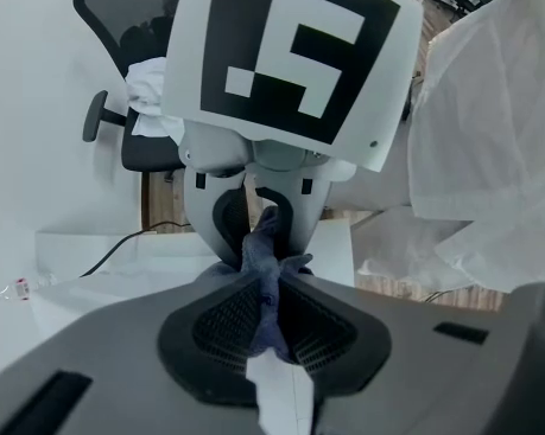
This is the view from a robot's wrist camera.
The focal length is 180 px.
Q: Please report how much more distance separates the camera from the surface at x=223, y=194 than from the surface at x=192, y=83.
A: About 63 millimetres
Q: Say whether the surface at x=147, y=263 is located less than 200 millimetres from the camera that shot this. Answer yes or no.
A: No
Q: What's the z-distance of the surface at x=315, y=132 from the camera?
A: About 74 millimetres
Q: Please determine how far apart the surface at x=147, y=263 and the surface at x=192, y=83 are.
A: About 397 millimetres
